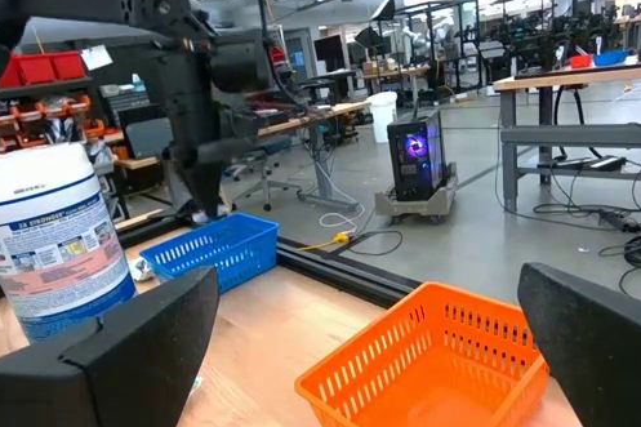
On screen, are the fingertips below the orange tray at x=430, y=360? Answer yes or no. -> No.
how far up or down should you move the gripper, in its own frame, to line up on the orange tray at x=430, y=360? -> Down: 7.3 in.
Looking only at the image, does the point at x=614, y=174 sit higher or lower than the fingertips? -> Higher.
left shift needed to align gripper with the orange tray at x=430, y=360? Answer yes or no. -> No.
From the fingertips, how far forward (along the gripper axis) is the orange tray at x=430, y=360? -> Around 7.3 in.
